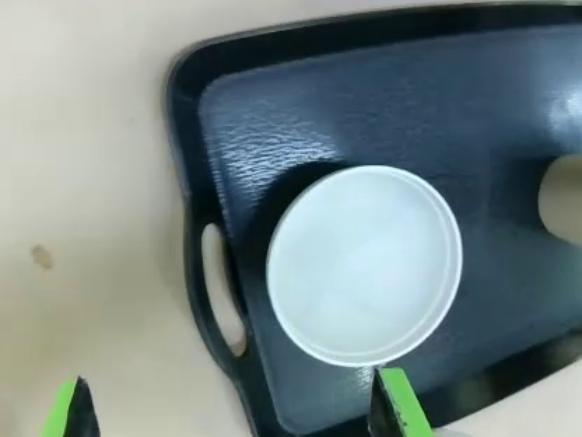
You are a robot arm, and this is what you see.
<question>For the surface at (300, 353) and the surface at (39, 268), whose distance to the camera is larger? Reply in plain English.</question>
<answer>I think the surface at (300, 353).</answer>
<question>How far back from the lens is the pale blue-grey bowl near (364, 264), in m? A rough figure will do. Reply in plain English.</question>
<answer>About 0.31m from the camera.</answer>
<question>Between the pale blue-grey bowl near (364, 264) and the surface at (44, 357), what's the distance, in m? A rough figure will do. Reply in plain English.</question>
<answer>Roughly 0.21m in a straight line.</answer>
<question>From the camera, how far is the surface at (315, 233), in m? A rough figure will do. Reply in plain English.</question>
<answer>0.28m or so.</answer>
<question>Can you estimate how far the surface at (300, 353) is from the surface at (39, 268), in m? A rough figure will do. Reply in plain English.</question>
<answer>Best guess: 0.18m.</answer>
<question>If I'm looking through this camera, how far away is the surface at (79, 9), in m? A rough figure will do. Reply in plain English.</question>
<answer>It's roughly 0.27m from the lens.</answer>
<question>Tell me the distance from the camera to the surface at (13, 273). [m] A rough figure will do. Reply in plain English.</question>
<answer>Somewhere near 0.28m.</answer>
